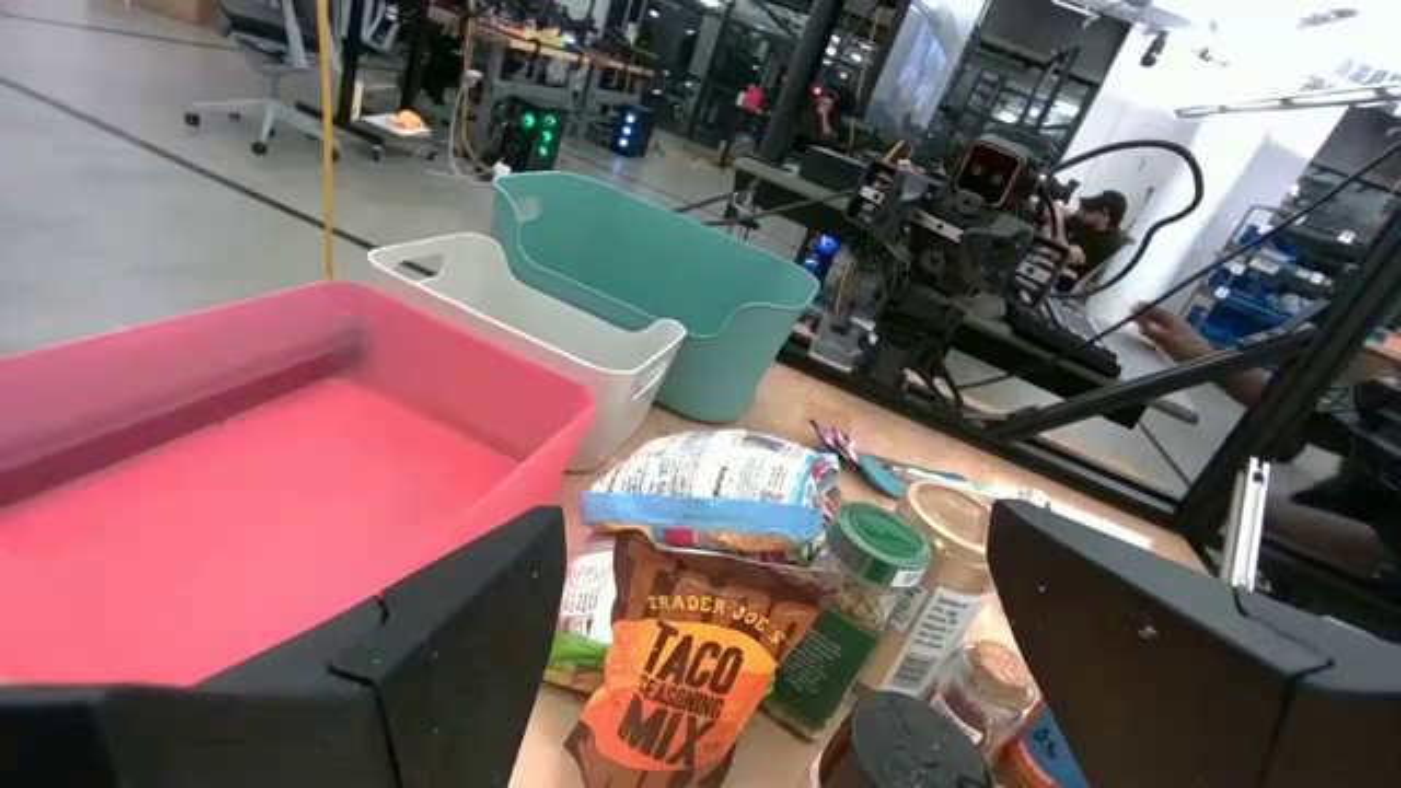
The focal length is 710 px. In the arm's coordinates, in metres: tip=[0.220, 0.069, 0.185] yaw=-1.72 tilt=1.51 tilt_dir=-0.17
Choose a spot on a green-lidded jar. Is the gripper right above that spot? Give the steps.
Green-lidded jar: at (872, 559)
Going straight down, the gripper lands: below the picture
Gap right in the picture ~ 0.090 m
Gap up in the picture ~ 0.146 m
Picture right, in the arm's axes = (cos(yaw), sin(yaw)) = (cos(-1.72), sin(-1.72)) = (-0.149, -0.989)
Picture up, in the arm's axes = (-sin(yaw), cos(yaw)) = (0.989, -0.149)
Move = gap right * picture right + gap up * picture up = 0.090 * (-0.149, -0.989) + 0.146 * (0.989, -0.149) = (0.131, -0.111) m
Goal = tip + move = (0.220, 0.069) + (0.131, -0.111) = (0.351, -0.042) m
Distance to move = sqrt(0.131**2 + (-0.111)**2) = 0.172 m
Lined up (within 0.02 m)? 0.172 >= 0.02, so no
